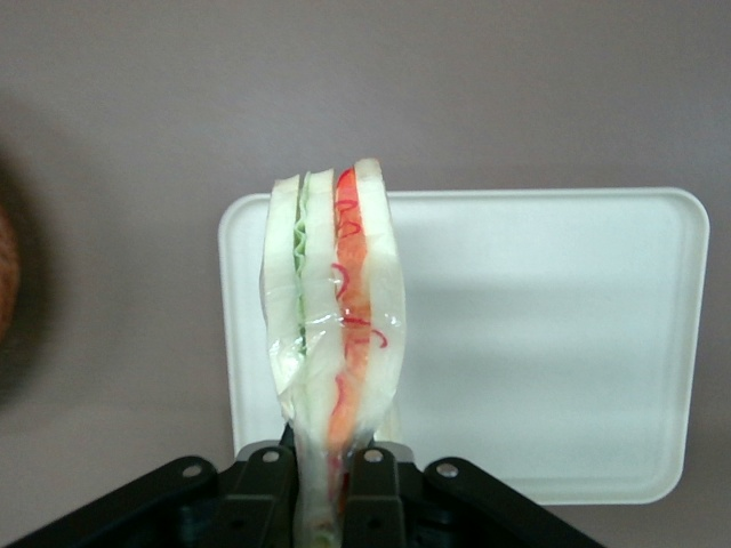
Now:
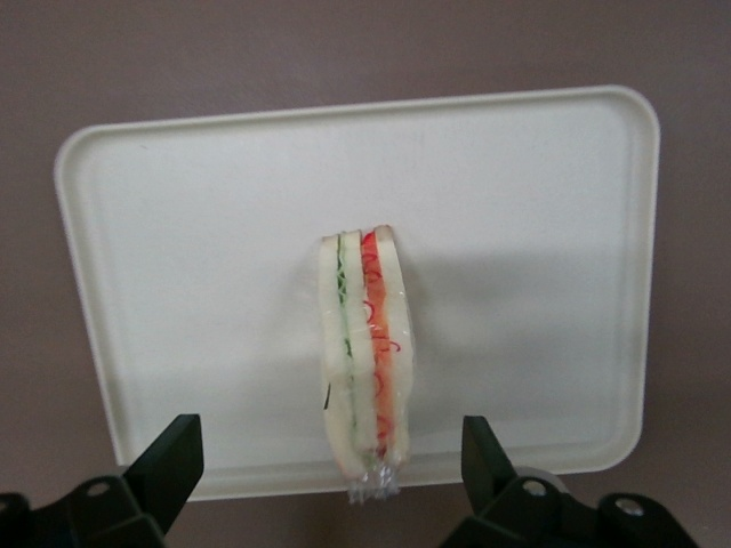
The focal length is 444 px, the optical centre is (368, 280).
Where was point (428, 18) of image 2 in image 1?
[529, 127]
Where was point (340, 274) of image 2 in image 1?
moved
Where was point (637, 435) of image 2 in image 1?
[679, 475]
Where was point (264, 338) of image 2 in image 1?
hidden
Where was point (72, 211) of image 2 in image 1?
[227, 259]
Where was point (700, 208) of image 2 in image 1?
out of view
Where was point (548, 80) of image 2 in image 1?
[621, 180]
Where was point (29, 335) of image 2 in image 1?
[176, 356]
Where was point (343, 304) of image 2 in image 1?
moved
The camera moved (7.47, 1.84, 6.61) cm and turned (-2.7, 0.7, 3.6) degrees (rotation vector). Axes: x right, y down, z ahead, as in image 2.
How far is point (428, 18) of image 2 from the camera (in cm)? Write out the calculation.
In image 1: (529, 127)
Lens distortion: small
Corrected for the turn = (529, 127) rotated by (2.7, -0.7, -3.6) degrees = (515, 94)
Disparity in x = 515 − 428 = 87 px
Pixels from centre = 515 − 368 = 147 px
Depth = (focal length × move right − pixels from centre × move ahead) ÷ disparity = (444 × 7.47 − 147 × 6.61) ÷ 87 = (3316.68 − 971.67) ÷ 87 = 2345.01 ÷ 87 = 27.0 cm
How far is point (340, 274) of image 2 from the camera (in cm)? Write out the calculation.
In image 1: it moved, so can't triangulate
Depth ≈ 26.1 cm
